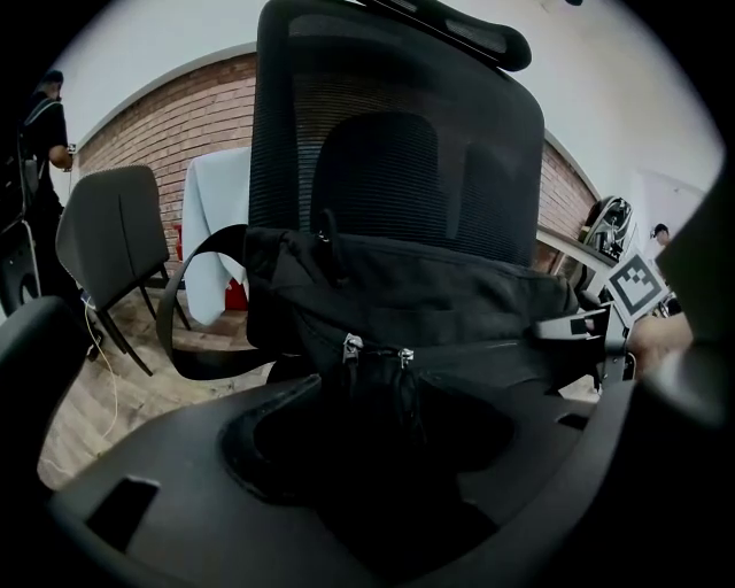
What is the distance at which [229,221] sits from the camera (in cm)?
28.5

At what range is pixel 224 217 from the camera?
0.280m

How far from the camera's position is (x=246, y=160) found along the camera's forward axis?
235 millimetres

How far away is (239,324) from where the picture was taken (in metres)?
0.806

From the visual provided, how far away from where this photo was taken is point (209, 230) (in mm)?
296

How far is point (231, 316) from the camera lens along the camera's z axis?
854 mm

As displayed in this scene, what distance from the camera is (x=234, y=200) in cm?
26.6
